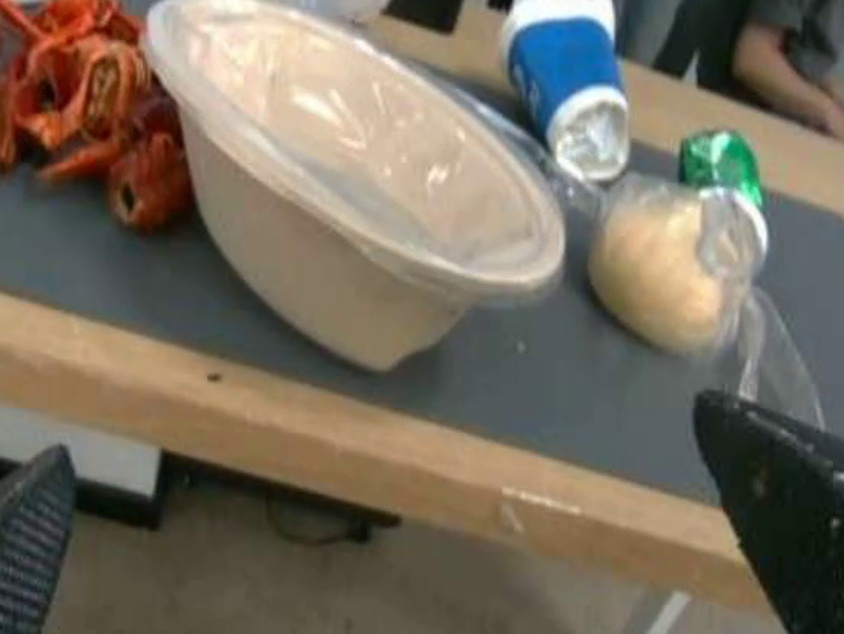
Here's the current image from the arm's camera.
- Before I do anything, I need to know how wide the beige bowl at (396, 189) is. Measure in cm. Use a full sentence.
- The beige bowl at (396, 189) has a width of 17.5 centimeters.
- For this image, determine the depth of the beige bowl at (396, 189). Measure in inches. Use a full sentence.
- The camera is separated from the beige bowl at (396, 189) by 13.9 inches.
